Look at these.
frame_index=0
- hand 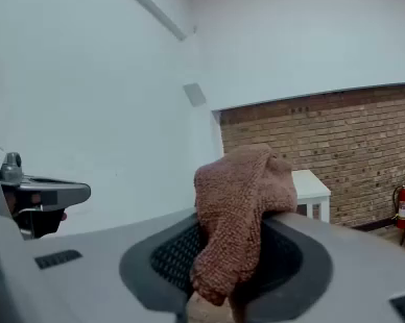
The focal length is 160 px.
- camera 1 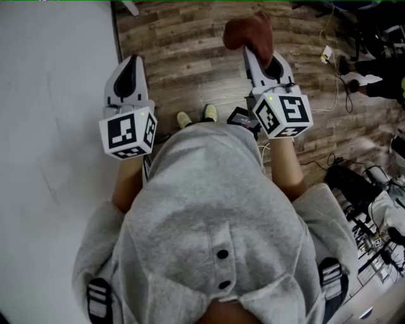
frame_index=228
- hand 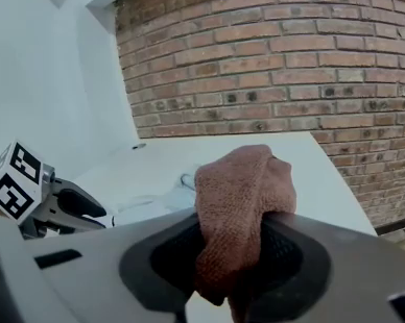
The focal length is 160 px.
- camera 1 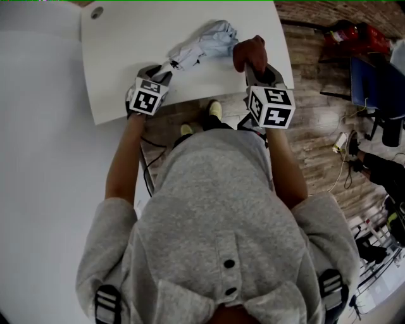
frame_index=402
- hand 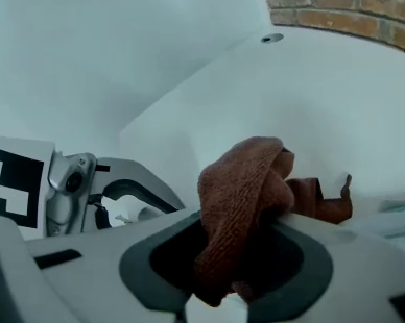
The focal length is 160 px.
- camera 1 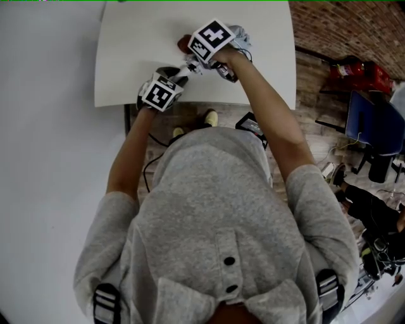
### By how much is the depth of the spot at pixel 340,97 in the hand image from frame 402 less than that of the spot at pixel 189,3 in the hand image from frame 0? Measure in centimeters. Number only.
115.9

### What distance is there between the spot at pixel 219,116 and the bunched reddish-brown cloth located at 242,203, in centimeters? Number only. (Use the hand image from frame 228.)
57.4

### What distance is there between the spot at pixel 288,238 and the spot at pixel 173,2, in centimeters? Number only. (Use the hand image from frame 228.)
77.6

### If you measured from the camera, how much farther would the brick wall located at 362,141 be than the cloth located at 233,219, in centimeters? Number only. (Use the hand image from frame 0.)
94.4

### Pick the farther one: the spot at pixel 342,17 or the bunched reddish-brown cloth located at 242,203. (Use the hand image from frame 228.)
spot at pixel 342,17

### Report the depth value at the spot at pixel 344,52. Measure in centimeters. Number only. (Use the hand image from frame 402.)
19.7

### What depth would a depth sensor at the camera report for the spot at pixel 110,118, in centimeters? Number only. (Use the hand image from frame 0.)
74.2

